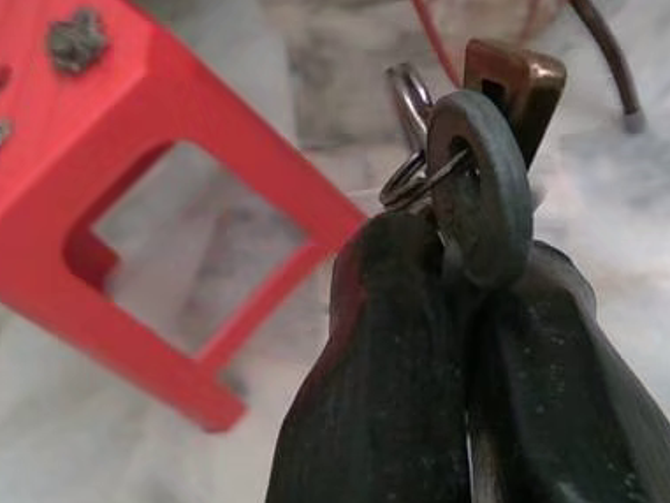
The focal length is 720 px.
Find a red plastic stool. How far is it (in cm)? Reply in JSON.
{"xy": [6, 199], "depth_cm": 56.7}
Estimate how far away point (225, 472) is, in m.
0.882
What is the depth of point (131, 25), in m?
0.615
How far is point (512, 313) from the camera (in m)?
0.072
